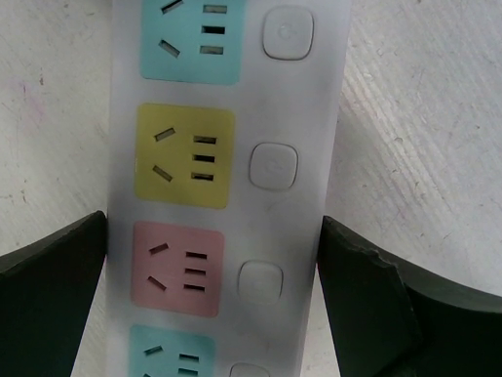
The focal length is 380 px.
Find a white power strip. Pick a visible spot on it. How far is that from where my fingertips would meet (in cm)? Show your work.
Where the fingertips would meet: pixel (210, 224), depth ~ 14.9 cm
White power strip: pixel (220, 137), depth ~ 12.8 cm
Ahead = object depth - fingertip depth = 12.8 - 14.9 = -2.1 cm
Right of the fingertips ~ 0.4 cm
Down from the fingertips ~ -3.1 cm
Straight-line distance = sqrt(ahead**2 + right**2 + down**2) = sqrt((-2.1)**2 + 0.4**2 + (-3.1)**2) = 3.8 cm
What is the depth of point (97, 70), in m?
0.17
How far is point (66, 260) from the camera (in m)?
0.11
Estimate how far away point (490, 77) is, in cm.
14.0
